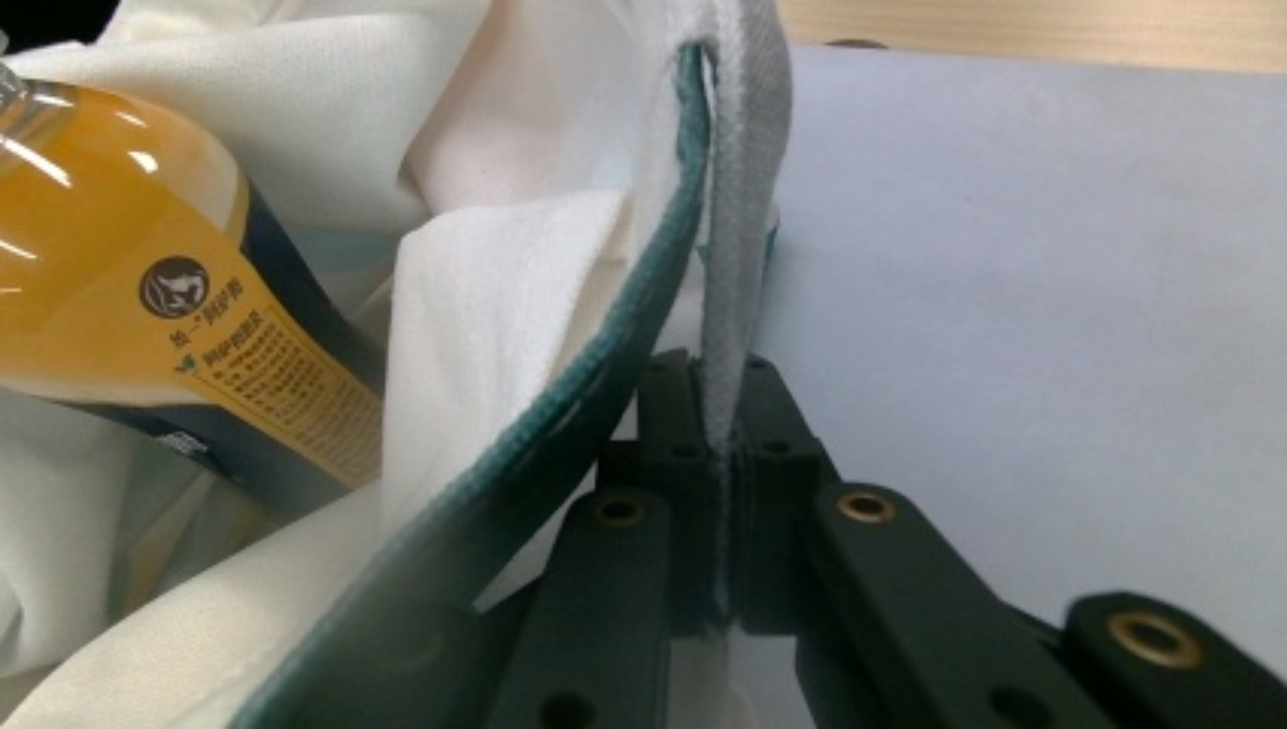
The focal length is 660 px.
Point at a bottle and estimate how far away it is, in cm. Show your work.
Pixel: (177, 329)
Edges: (117, 420), (237, 165)
Size in pixels = sqrt((237 - 117)^2 + (420 - 165)^2) = 282 px
Actual size ≈ 5.4 cm
Depth = focal length * actual size / size in pixels = 660 * 5.4 / 282 = 12.6 cm
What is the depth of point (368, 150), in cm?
16.6
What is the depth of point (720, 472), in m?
0.082
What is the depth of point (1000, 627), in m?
0.054
